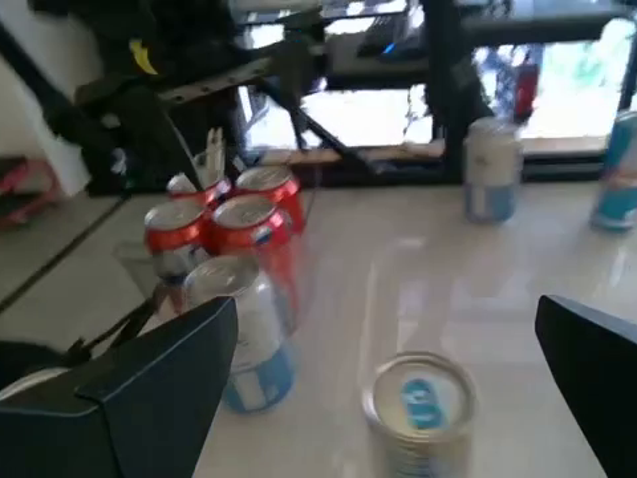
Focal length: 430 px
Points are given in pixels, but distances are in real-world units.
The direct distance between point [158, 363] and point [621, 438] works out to 3.3 in.
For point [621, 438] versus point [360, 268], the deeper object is point [360, 268].
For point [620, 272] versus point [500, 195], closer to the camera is point [620, 272].
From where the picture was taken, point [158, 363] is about 2.9 in away.
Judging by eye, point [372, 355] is 15.4 in from the camera.
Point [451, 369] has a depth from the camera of 8.2 in.
